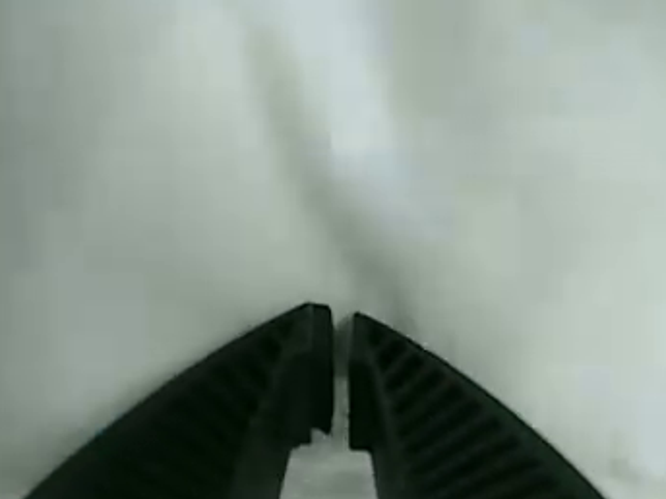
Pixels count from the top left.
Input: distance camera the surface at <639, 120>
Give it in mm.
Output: 165 mm
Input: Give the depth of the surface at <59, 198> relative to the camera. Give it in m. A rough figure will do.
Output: 0.16 m
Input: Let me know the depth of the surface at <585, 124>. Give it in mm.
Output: 164 mm
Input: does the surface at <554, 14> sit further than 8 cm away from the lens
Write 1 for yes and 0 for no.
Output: 1
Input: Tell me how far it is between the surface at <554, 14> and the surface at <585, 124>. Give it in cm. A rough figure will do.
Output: 2 cm
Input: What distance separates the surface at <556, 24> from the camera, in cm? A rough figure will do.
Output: 16 cm
